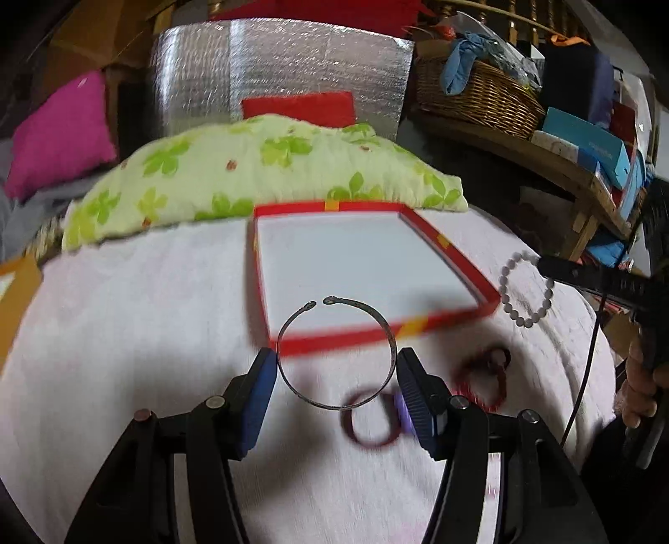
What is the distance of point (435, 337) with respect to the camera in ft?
0.80

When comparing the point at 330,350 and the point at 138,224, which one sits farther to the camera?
the point at 138,224

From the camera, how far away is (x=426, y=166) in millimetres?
519

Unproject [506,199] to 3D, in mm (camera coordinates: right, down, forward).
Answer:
(684, -348, 810)

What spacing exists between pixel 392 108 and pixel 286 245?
0.89m

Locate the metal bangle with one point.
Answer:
[337,354]

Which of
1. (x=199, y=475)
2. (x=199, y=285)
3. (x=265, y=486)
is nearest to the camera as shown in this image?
(x=199, y=475)

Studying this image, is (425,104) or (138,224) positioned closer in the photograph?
(138,224)

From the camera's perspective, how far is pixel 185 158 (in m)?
0.35

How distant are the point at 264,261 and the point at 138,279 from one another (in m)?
0.17

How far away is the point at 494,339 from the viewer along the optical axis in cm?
24.8

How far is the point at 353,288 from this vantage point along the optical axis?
0.28m

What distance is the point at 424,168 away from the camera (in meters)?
0.51

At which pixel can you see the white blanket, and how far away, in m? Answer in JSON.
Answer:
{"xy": [126, 335], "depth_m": 0.193}

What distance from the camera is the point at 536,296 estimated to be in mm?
332

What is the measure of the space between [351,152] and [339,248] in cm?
22.8

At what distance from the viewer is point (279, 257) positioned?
312mm

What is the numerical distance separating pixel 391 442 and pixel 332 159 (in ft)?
1.44

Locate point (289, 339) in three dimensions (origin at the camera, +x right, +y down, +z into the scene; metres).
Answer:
(-0.034, 0.040, 0.189)
